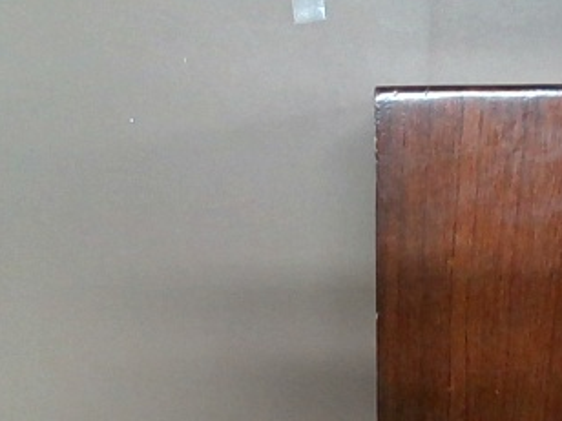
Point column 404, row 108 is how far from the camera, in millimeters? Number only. 338
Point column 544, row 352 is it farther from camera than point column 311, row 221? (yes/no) No.
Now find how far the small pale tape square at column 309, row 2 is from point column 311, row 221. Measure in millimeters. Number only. 168
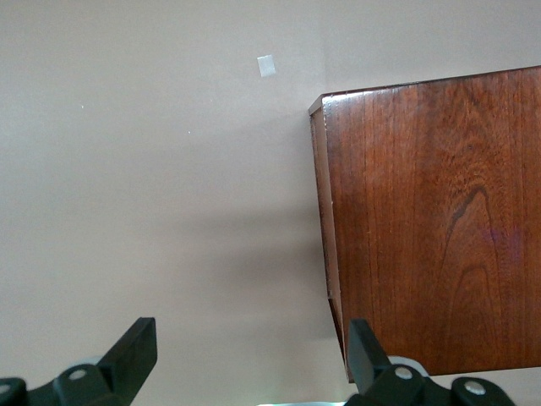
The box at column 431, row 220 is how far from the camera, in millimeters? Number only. 355
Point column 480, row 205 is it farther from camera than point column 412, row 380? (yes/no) Yes.
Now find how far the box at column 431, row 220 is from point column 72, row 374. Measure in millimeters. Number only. 346
